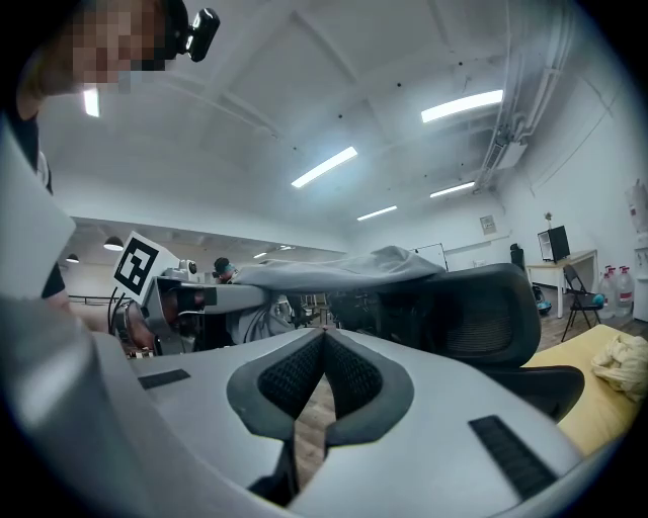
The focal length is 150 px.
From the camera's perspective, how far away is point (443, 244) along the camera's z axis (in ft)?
13.19

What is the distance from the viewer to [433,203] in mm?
4181

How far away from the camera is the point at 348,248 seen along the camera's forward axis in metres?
6.08

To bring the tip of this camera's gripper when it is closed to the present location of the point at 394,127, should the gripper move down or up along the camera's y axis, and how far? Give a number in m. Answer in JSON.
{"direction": "up", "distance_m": 2.395}

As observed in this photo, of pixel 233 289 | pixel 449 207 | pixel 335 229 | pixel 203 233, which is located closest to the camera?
pixel 233 289

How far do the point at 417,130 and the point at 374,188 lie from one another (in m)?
2.01

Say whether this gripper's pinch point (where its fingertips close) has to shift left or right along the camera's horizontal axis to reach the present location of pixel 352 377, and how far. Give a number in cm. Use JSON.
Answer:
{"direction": "right", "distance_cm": 2.3}

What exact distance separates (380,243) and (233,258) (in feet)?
17.54

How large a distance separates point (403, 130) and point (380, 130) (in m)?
0.46

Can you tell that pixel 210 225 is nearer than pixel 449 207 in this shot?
Yes

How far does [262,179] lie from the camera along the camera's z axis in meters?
3.26

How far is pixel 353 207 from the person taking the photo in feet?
16.48

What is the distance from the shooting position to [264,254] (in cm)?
547.7

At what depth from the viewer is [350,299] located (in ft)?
4.70

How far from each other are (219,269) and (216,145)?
236.8 centimetres

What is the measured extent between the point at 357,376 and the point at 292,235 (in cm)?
449.2

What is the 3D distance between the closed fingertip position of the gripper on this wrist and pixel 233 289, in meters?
0.10

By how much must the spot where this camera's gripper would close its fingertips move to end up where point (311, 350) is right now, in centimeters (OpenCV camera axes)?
(-0.2, 0.7, -1.8)

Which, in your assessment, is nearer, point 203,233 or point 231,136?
point 231,136

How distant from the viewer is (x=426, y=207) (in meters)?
4.33

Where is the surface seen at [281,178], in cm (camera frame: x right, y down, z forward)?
(-102.8, -184.7, 332.9)

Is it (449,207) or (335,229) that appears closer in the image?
(449,207)

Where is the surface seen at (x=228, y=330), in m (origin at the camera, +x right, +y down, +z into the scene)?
(-0.121, 0.093, 0.161)

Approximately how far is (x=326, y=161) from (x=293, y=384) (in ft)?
8.22

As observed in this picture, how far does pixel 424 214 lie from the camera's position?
4.39 meters

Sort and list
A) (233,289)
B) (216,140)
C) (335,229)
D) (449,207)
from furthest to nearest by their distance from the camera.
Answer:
(335,229) → (449,207) → (216,140) → (233,289)

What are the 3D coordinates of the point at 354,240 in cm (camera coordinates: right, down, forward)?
(116.5, -63.4, 594.2)
